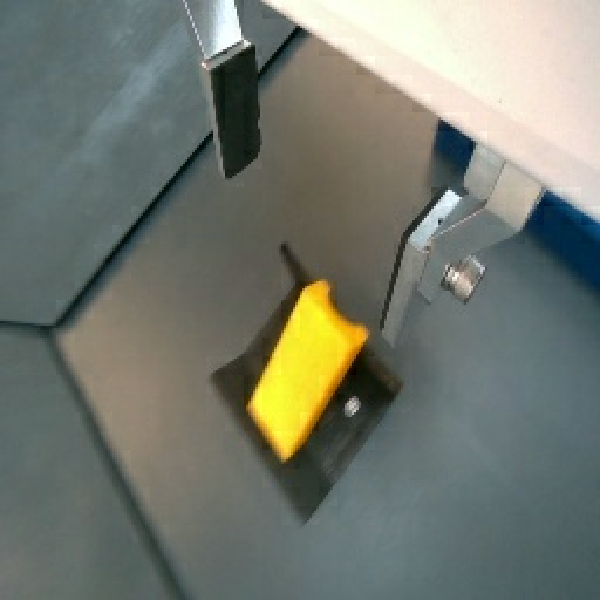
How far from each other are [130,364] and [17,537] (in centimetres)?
13.6

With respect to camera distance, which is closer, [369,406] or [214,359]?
[369,406]

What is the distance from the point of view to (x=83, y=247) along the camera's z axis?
385 millimetres

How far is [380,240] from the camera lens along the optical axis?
34.9 centimetres

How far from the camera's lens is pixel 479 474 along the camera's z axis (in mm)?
293

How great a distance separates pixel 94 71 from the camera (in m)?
0.359

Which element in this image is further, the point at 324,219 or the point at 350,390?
the point at 324,219

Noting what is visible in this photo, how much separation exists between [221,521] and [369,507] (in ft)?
0.427

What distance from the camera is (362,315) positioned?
338 millimetres

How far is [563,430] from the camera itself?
0.288 metres

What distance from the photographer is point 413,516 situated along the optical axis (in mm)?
296

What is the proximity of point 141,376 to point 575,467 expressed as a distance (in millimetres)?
384

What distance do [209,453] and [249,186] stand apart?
0.207 metres

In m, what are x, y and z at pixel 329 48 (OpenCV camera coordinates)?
(0.040, -0.211, 0.406)

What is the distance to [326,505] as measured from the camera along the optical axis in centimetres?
31.0

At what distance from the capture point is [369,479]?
0.308 meters

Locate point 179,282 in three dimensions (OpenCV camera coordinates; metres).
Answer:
(-0.119, -0.014, 0.382)

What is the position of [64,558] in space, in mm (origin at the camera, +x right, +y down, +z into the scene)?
(-187, 159, 296)

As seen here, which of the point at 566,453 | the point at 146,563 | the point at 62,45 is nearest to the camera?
the point at 566,453

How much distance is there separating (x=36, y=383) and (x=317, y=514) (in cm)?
29.4

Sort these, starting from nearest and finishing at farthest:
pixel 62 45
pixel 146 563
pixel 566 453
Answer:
pixel 566 453, pixel 146 563, pixel 62 45

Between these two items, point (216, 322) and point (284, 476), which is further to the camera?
point (216, 322)

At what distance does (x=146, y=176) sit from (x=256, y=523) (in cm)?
28.5
